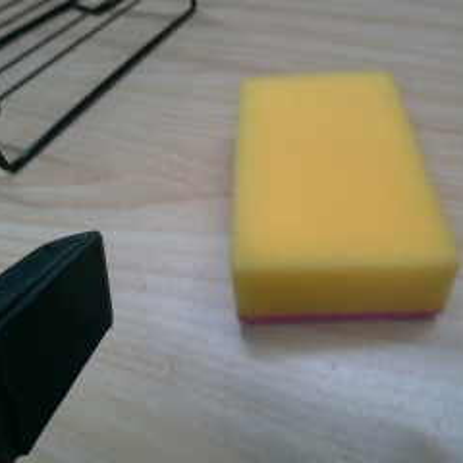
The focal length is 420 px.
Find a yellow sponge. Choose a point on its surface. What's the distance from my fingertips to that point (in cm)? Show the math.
Where the fingertips would meet: at (309, 263), depth ≈ 11.2 cm
Yellow sponge: at (348, 255), depth ≈ 12.4 cm
Forward = object depth − fingertip depth = 12.4 − 11.2 = 1.2 cm
Right of the fingertips ≈ 1.2 cm
Down from the fingertips ≈ -0.1 cm
Straight-line distance = √(forward² + right² + down²) = √(1.2² + 1.2² + (-0.1)²) = 1.7 cm
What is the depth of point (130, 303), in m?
0.151
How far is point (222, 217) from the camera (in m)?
0.177
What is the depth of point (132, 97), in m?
0.239
